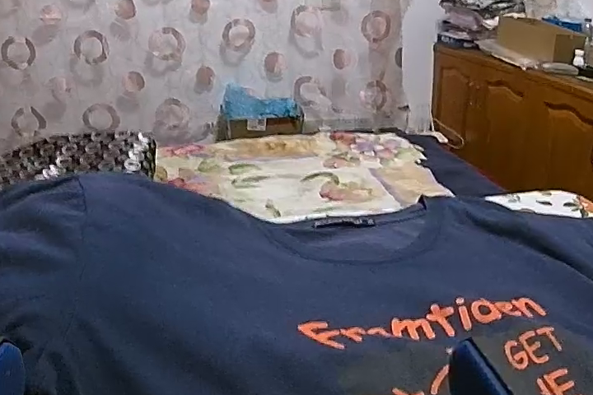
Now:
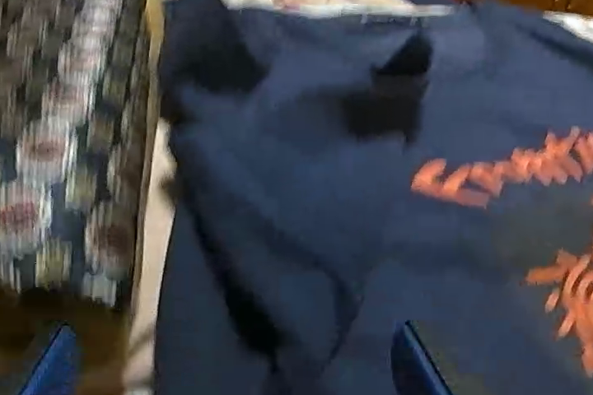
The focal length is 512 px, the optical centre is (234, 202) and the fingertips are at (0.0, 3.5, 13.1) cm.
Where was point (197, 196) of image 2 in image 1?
[126, 343]
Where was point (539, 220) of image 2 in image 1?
[387, 364]
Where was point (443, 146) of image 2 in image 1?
[330, 314]
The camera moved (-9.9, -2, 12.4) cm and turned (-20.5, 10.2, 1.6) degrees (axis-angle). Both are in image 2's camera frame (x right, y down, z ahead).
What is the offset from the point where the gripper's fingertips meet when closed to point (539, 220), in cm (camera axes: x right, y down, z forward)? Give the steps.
In image 1: (387, 364)
Lens distortion: too large to triangulate
Depth by eye ≈ 20.6 cm
Right of the camera ≈ 14.1 cm
Down from the camera ≈ 0.8 cm
Offset = (right, down, depth) - fingertips = (14.1, 0.8, 20.6) - (0.0, 3.5, 13.1) = (14.1, -2.7, 7.5) cm
Between the fingers? no
